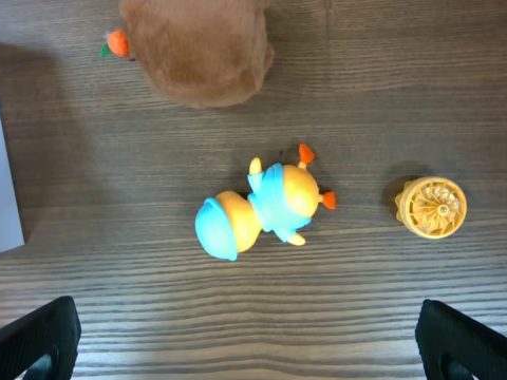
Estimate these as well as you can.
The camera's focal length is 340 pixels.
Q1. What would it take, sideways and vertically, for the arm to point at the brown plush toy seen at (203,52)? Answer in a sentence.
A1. Aiming the tool tip at the brown plush toy seen at (203,52) without moving forward requires 30 mm to the left and 60 mm up.

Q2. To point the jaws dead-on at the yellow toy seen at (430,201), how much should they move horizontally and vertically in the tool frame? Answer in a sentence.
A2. The alignment correction needed for the yellow toy seen at (430,201) in the tool frame is 145 mm to the right and 52 mm down.

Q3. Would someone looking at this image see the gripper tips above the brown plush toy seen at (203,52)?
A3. No.

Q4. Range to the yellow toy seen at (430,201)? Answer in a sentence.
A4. The yellow toy seen at (430,201) lies at roughly 276 mm from the camera.

